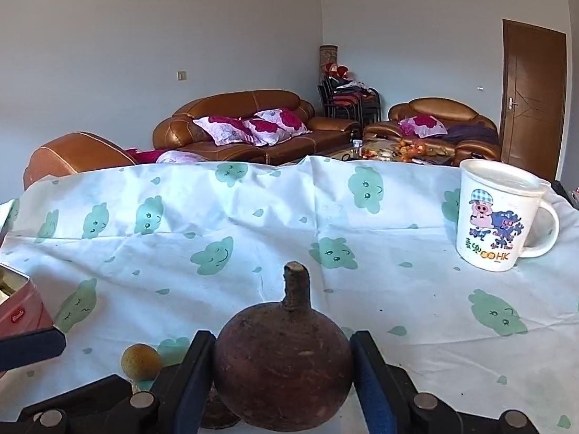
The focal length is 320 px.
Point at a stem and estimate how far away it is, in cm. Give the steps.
Location: (296, 273)
Endpoints: (294, 261), (296, 309)
Size in pixels = √((296 - 294)² + (309 - 261)²) = 48 px
Actual size ≈ 1.6 cm
Distance = focal length × actual size / size in pixels = 320 × 1.6 / 48 = 10.7 cm
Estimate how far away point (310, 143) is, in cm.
278.9
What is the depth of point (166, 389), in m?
0.08
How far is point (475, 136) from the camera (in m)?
2.80
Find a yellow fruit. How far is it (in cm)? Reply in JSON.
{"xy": [141, 363], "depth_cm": 18.3}
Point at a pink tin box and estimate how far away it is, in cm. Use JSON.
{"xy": [22, 311], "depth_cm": 20.1}
